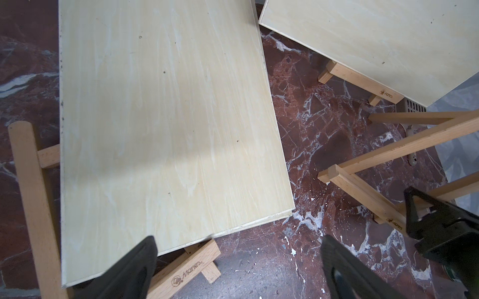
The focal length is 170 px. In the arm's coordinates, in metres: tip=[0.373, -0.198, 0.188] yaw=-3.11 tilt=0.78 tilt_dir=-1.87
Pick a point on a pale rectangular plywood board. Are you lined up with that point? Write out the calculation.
Pale rectangular plywood board: at (173, 169)
Where the gripper would land if lowered vertically: (206, 217)
Gap right in the picture ~ -0.046 m
Gap up in the picture ~ 0.057 m
Picture right, in the arm's axes = (cos(yaw), sin(yaw)) = (cos(-3.11), sin(-3.11)) = (-1.000, -0.032)
Picture up, in the arm's axes = (-sin(yaw), cos(yaw)) = (0.032, -1.000)
Move = gap right * picture right + gap up * picture up = -0.046 * (-1.000, -0.032) + 0.057 * (0.032, -1.000) = (0.048, -0.056) m
New position = tip + move = (0.373, -0.198) + (0.048, -0.056) = (0.421, -0.254) m
Distance to move = sqrt(0.048**2 + (-0.056)**2) = 0.074 m
Lined up (within 0.02 m)? 0.074 >= 0.02, so no
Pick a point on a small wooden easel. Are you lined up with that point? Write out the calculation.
Small wooden easel: at (381, 91)
Where the gripper would land if lowered vertically: (206, 217)
Gap right in the picture ~ 0.368 m
Gap up in the picture ~ 0.231 m
Picture right, in the arm's axes = (cos(yaw), sin(yaw)) = (cos(-3.11), sin(-3.11)) = (-1.000, -0.032)
Picture up, in the arm's axes = (-sin(yaw), cos(yaw)) = (0.032, -1.000)
Move = gap right * picture right + gap up * picture up = 0.368 * (-1.000, -0.032) + 0.231 * (0.032, -1.000) = (-0.361, -0.243) m
New position = tip + move = (0.373, -0.198) + (-0.361, -0.243) = (0.012, -0.441) m
Distance to move = sqrt((-0.361)**2 + (-0.243)**2) = 0.435 m
Lined up (within 0.02 m)? 0.435 >= 0.02, so no
